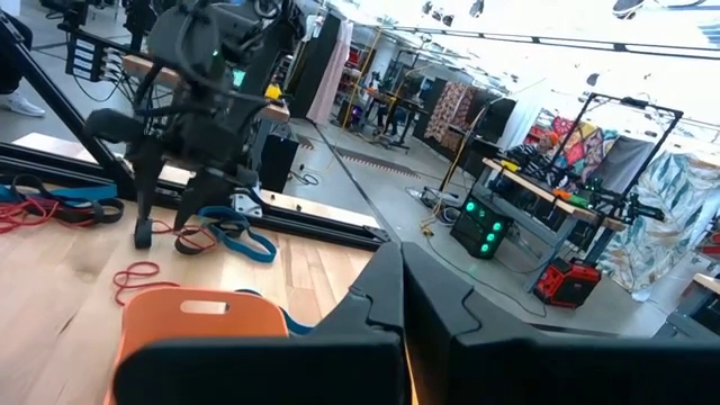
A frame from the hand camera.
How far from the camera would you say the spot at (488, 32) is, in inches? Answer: Approximately 203.0 inches.
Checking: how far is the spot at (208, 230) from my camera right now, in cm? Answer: Somewhere near 60.6 centimeters.
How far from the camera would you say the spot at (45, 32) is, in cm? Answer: Somewhere near 334.4 centimeters.
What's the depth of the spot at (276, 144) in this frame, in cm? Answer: The spot at (276, 144) sits about 248.3 centimeters away.
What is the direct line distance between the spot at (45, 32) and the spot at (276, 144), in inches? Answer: approx 107.9 inches
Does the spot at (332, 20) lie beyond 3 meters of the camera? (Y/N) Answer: Y.
